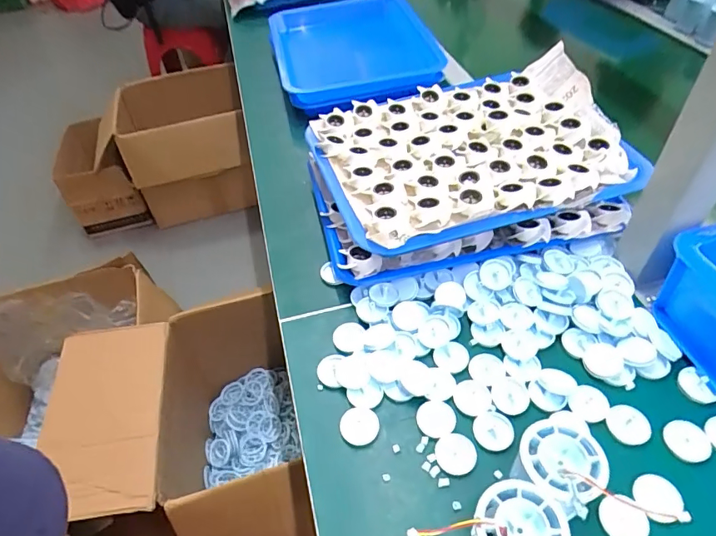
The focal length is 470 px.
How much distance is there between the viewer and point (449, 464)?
367 millimetres

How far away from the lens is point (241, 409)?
105.6 centimetres

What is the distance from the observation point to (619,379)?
1.312 feet

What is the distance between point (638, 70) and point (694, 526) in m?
1.387

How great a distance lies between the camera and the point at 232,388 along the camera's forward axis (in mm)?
1092

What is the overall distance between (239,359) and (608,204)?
845 mm

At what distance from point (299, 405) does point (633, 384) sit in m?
0.286

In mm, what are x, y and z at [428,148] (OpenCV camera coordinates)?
(79, -134, 528)

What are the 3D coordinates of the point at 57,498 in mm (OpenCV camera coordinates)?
(-220, 168, 344)

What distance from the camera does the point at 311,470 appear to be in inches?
14.62

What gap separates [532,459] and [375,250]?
8.68 inches

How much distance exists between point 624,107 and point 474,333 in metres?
1.351

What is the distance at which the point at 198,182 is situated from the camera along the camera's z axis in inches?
61.35

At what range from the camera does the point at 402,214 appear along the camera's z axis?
18.24 inches

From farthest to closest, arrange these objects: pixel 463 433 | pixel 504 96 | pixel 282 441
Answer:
1. pixel 282 441
2. pixel 504 96
3. pixel 463 433

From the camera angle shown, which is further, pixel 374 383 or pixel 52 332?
pixel 52 332

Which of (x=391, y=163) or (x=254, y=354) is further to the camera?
(x=254, y=354)

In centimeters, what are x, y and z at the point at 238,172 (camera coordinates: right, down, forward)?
(-36.4, -29.0, 143.3)

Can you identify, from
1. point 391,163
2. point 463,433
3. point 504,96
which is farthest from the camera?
point 504,96

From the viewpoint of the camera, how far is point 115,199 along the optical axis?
5.062ft

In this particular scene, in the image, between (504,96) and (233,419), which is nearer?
(504,96)

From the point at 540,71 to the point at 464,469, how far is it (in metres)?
0.492

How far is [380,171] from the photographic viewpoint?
0.509 meters
